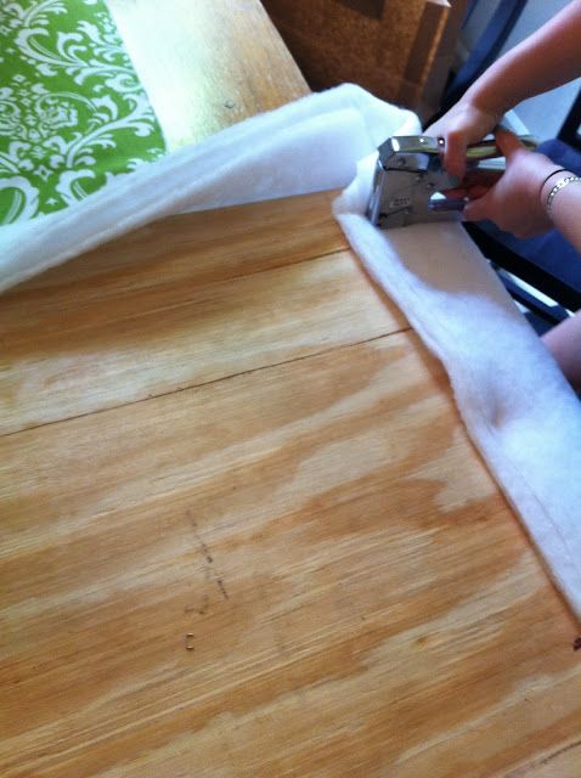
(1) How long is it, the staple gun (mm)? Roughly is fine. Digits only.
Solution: 170
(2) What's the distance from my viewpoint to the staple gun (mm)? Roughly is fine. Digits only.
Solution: 942
